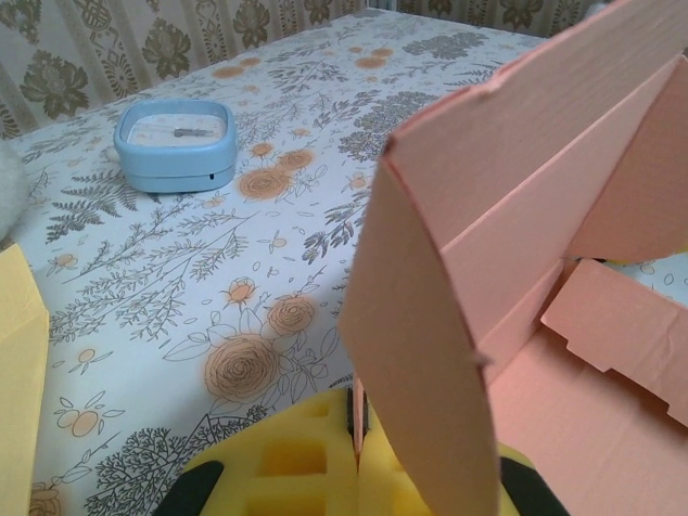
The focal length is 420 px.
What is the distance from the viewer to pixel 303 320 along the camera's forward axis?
246 millimetres

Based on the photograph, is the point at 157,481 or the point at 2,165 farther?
the point at 2,165

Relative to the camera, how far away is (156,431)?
201mm

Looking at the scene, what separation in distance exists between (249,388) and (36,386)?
0.09 m

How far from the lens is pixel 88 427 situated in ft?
0.67

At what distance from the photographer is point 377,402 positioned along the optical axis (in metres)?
0.07

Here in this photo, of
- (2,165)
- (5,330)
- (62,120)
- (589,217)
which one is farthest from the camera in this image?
(62,120)

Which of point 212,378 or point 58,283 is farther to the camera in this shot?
point 58,283

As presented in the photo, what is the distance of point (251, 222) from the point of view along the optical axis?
0.31m

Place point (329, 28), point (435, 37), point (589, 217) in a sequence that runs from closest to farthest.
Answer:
1. point (589, 217)
2. point (435, 37)
3. point (329, 28)

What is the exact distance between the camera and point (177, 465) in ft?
0.62

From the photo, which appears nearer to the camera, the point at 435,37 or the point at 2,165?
the point at 2,165

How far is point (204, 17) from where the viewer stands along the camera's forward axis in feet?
1.84

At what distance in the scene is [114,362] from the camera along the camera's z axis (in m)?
0.23

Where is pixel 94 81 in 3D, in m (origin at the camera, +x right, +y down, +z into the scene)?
(-0.294, -0.208, 0.498)

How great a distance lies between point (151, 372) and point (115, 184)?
20.3 cm

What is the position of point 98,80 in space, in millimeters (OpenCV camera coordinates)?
(-291, -210, 499)

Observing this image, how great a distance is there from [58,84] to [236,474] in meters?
0.56

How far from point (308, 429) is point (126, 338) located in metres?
0.21

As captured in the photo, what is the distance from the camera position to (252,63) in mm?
558

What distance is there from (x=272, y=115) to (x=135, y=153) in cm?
17.0

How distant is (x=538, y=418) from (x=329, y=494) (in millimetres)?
166

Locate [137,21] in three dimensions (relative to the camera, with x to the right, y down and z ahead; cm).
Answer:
(-24.7, -28.4, 50.4)
